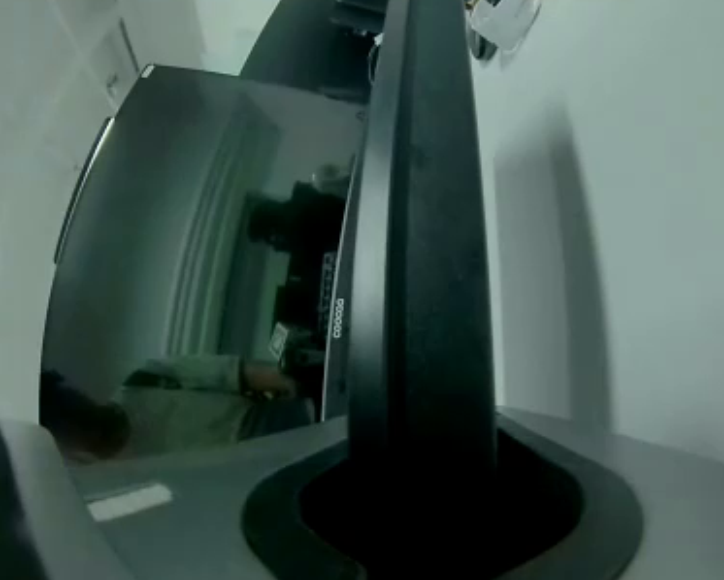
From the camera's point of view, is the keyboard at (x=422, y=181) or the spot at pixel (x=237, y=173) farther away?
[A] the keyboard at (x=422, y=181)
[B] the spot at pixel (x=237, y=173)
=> [B]
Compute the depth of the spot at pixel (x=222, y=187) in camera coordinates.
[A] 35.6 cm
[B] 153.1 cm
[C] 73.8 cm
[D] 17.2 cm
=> [A]
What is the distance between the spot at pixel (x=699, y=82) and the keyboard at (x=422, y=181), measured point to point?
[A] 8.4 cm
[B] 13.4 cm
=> [B]
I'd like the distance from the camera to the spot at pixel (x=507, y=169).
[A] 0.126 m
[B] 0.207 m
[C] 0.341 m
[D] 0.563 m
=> [B]
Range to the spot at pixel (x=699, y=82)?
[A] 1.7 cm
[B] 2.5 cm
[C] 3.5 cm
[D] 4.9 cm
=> [D]
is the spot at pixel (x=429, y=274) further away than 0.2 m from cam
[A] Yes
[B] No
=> [B]
